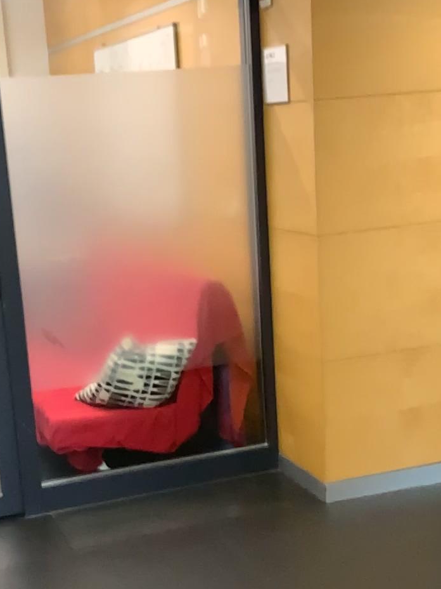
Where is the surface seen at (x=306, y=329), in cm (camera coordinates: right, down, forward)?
(33, 14, 399)

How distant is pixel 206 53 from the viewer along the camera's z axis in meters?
4.55

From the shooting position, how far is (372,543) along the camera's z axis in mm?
3686

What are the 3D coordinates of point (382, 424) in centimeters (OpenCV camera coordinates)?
(66, 53, 416)

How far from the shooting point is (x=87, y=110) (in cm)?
403

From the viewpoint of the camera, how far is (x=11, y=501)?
4079 millimetres

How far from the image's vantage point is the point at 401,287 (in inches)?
161

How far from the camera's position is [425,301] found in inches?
163

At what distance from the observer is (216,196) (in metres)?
4.27

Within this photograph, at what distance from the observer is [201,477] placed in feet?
14.4

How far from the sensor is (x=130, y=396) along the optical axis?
13.9 ft

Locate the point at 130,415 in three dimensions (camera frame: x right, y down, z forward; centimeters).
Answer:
(-38, 51, 428)
